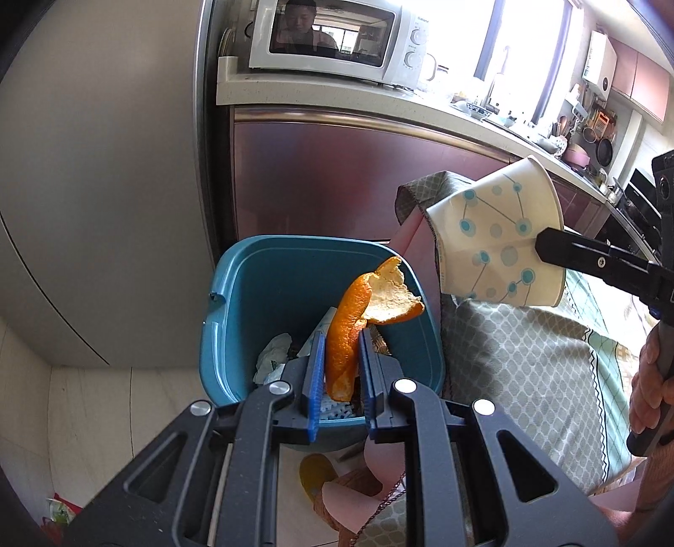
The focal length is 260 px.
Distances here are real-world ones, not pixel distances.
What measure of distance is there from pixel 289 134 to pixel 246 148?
0.262ft

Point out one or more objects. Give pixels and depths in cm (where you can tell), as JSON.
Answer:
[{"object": "open teal trash bin", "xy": [252, 294], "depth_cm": 28.1}, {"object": "green patterned cloth", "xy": [526, 358], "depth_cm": 15.4}, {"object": "microwave", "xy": [332, 38]}, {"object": "curled orange peel", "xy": [358, 306], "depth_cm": 12.9}, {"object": "yellow slipper", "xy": [316, 471], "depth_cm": 58.1}]

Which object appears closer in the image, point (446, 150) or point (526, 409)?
point (526, 409)

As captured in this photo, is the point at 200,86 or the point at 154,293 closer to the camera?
the point at 200,86

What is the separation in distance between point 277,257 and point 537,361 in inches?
10.56

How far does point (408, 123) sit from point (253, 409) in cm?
53.7

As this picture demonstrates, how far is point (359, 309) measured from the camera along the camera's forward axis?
0.128 m

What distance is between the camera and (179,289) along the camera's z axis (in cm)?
47.2

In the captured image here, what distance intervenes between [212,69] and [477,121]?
628 millimetres

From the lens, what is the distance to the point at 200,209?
1.208ft

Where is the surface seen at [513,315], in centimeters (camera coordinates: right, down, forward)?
(14.3, 3.6, 17.7)

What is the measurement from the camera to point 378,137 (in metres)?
0.455

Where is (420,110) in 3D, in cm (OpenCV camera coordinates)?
(16.1, -32.2, 42.8)

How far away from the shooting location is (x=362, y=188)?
53.8 cm

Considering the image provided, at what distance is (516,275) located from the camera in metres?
0.119

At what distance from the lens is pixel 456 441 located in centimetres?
6.5

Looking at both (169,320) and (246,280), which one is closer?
(246,280)

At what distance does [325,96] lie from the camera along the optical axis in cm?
36.8
